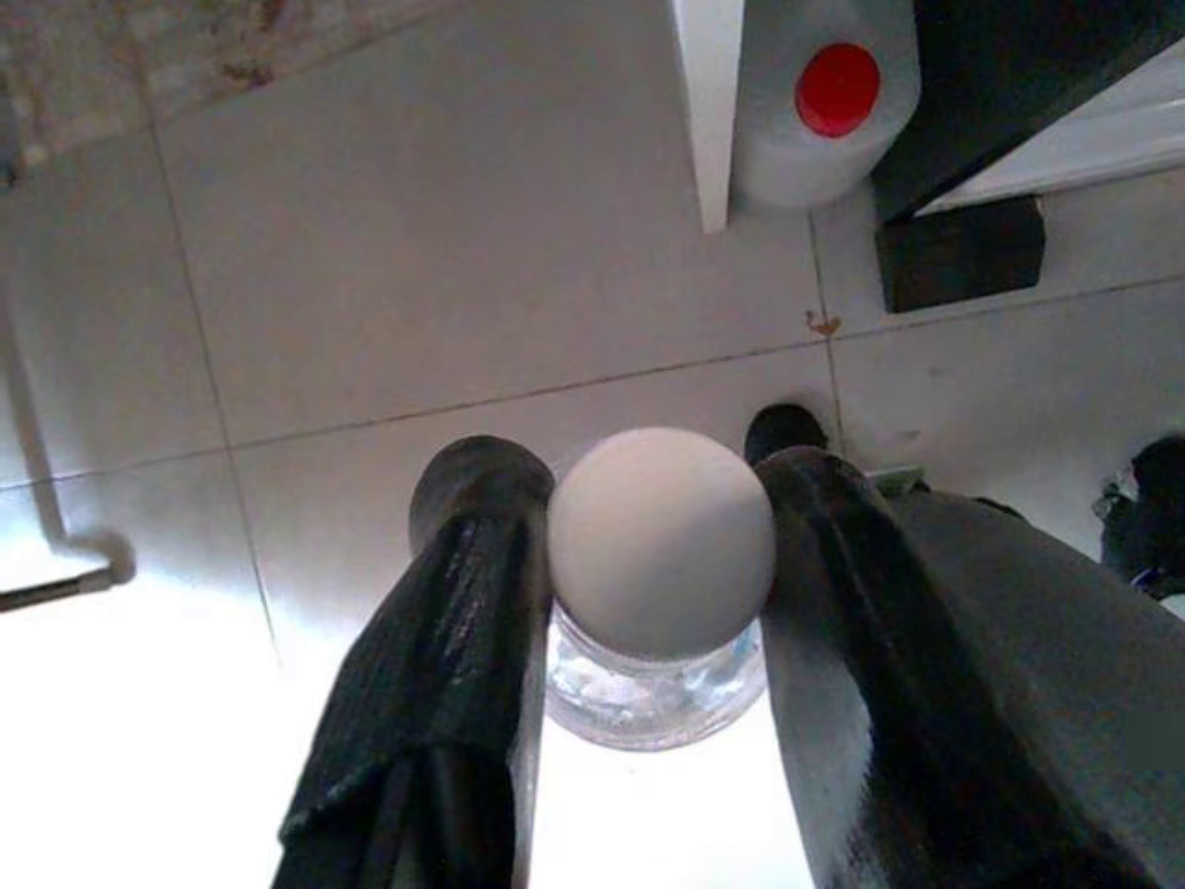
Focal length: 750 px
The true width of the round white cap at (660,519) is 2.6 cm.
Measured point to point, the round white cap at (660,519) and the white bottle at (828,87) are 40.7 cm apart.
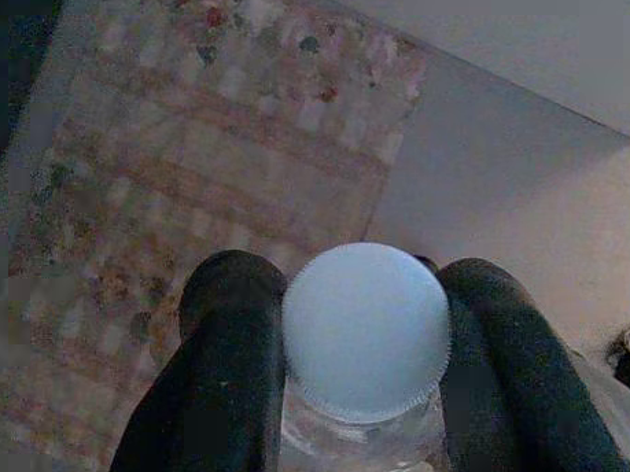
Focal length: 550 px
The true width of the white cap is 2.5 cm.
Measured point to point, the white cap at (365,310) and the patterned rug at (238,113) are 58.3 cm apart.
